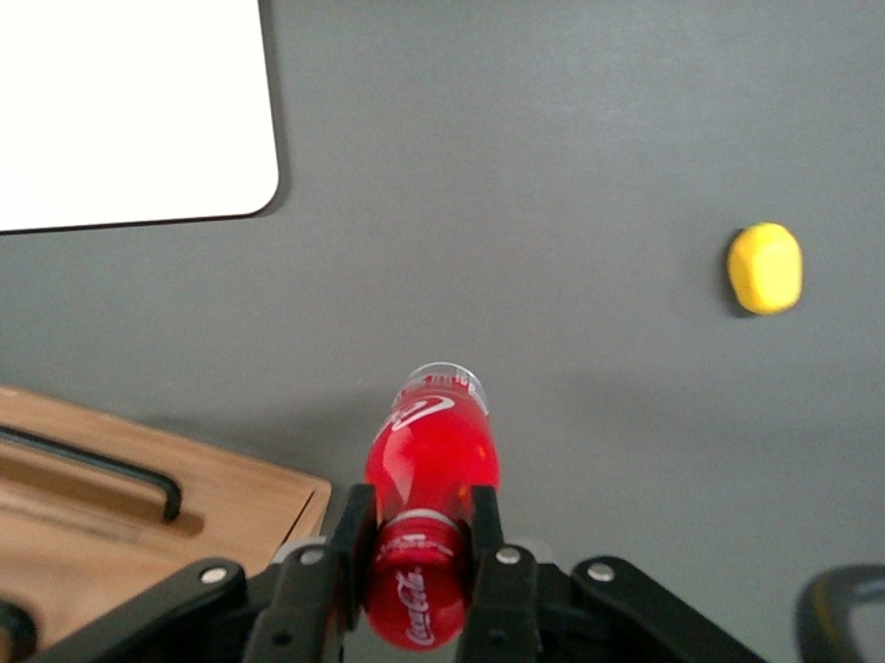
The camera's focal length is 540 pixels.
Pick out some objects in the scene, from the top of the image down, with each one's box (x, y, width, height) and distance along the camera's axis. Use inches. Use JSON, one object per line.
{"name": "white board", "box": [0, 0, 278, 231], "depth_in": 18.2}
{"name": "yellow block", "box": [727, 222, 76, 93], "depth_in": 17.9}
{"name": "wooden box", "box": [0, 387, 330, 261], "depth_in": 13.7}

